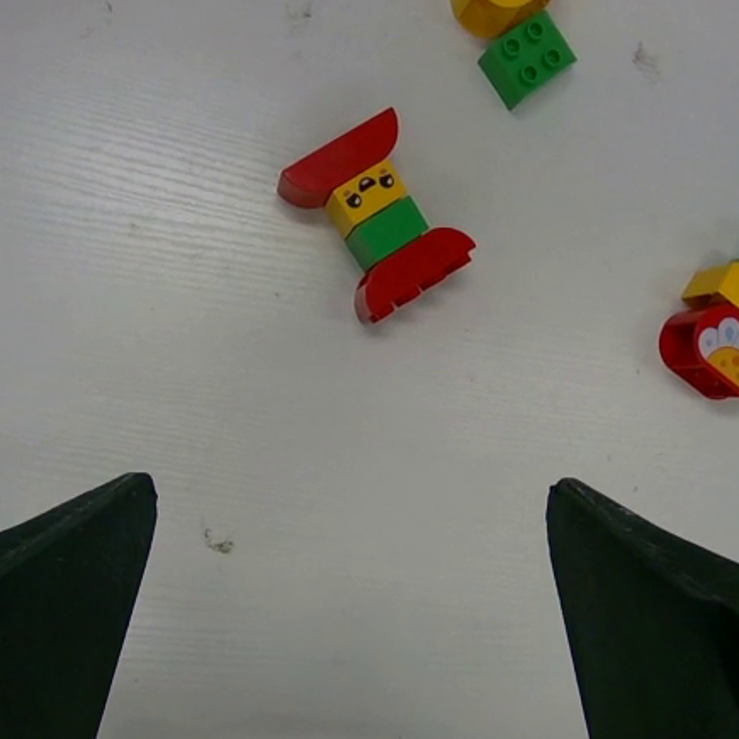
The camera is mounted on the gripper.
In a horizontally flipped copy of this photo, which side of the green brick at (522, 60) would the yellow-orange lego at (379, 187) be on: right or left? right
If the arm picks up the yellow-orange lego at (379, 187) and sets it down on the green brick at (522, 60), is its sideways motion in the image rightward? yes
